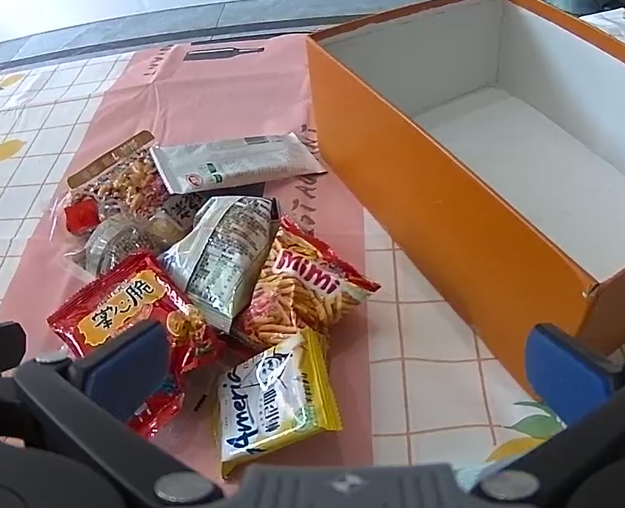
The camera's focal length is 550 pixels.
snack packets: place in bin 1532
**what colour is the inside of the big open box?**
white

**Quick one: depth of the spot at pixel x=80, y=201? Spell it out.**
Forty-three centimetres.

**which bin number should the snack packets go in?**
bin 1532

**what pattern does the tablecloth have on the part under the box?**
it has a grid of thin lines making pale squares, with some fruit and leaf prints.

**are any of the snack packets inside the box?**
no, none are

